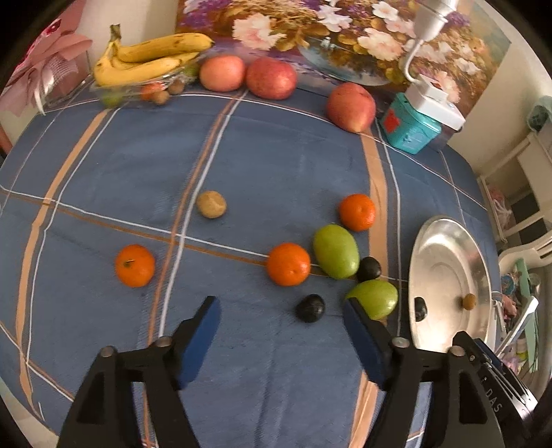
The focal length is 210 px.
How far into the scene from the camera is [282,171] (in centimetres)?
22.9

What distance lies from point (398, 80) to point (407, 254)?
312 mm

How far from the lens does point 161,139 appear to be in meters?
0.214

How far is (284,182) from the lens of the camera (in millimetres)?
224

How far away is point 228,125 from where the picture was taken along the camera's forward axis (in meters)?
0.238

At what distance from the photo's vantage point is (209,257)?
0.184 m

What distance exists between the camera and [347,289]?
20.0 cm

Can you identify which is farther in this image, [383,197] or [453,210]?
[453,210]

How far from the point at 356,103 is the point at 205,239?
0.876 ft

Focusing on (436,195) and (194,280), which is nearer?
(194,280)

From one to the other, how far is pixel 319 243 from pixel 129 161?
23.9cm

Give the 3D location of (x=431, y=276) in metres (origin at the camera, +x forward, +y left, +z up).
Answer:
(0.232, -0.207, -0.047)

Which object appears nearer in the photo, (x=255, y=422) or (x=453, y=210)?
(x=255, y=422)

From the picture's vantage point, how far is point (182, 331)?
0.253 feet

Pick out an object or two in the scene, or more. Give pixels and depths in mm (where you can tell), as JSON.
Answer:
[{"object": "big apples", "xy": [272, 78], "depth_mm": 238}, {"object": "blue checked cloth", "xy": [276, 155], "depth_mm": 235}, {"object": "bananas", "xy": [148, 59]}, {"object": "small brown fruit", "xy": [211, 204], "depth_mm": 181}]

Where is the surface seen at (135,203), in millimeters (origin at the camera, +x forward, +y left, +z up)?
(183, 150, 40)

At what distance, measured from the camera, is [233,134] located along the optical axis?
0.769 feet

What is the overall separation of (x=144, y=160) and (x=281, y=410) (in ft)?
0.993
